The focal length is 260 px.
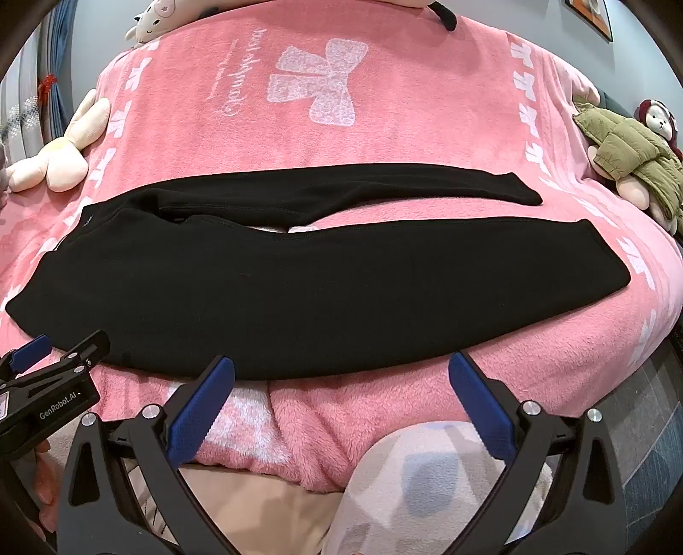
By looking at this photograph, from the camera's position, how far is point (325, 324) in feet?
0.562

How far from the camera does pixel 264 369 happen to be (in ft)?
0.515

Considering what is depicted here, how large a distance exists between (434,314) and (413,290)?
0.076 feet

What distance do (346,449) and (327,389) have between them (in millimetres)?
44

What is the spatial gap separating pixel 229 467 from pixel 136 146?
0.683 meters

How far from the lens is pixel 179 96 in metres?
0.441

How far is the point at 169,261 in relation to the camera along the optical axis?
21.0 centimetres

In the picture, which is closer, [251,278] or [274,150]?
[251,278]

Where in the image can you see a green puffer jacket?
(631, 157)

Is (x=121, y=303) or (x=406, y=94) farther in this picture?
(x=406, y=94)

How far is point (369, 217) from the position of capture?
0.309 m

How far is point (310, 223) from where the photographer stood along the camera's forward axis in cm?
32.3

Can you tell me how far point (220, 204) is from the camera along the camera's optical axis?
0.304 m

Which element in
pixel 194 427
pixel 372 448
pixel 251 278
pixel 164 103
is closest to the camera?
pixel 194 427

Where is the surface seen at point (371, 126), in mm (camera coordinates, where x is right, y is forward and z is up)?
(63, 480, 318)

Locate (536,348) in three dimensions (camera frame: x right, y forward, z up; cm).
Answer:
(14.9, 15.6, -5.2)

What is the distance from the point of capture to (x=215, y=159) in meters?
0.450

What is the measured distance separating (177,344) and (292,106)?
0.536 meters
